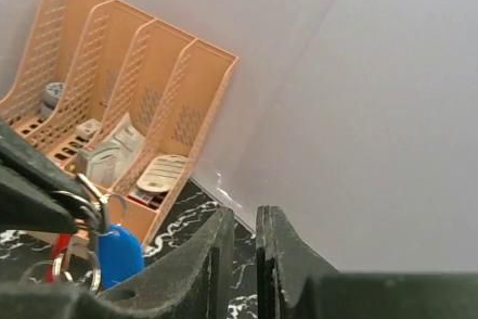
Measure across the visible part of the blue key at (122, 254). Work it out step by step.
Physical size ≈ 1.8 cm
Endpoints: (99, 258), (142, 252)
Size in the image = √((142 − 99)² + (258 − 252)²) = 43 px
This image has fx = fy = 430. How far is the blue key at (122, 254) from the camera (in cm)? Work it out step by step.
Depth = focal length × physical size ÷ size in the image = 430 × 1.8 ÷ 43 = 18.0 cm
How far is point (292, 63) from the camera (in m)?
0.745
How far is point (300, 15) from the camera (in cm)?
71.5
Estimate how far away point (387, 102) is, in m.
0.678
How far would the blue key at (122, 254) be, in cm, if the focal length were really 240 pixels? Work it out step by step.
Depth = focal length × physical size ÷ size in the image = 240 × 1.8 ÷ 43 = 10.0 cm
